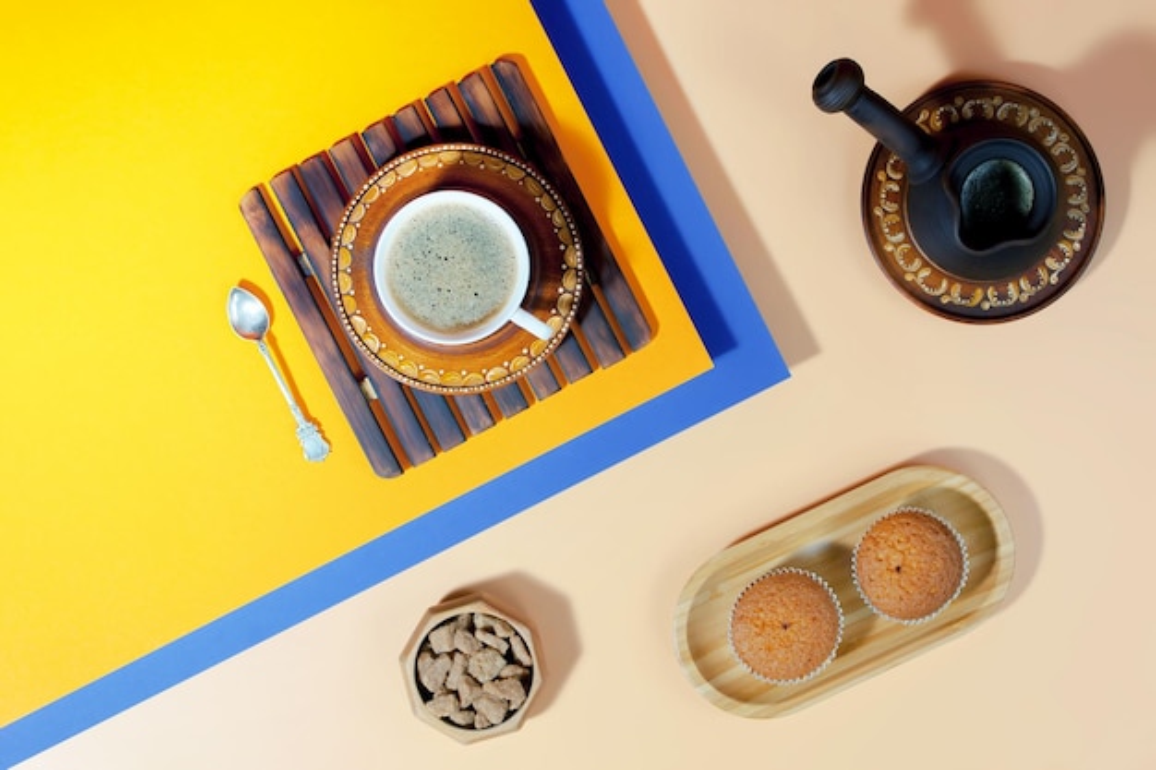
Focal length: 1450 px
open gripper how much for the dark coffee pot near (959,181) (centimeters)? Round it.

8

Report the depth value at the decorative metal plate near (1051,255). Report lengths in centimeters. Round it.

86

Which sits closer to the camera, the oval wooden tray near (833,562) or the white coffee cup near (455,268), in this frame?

white coffee cup

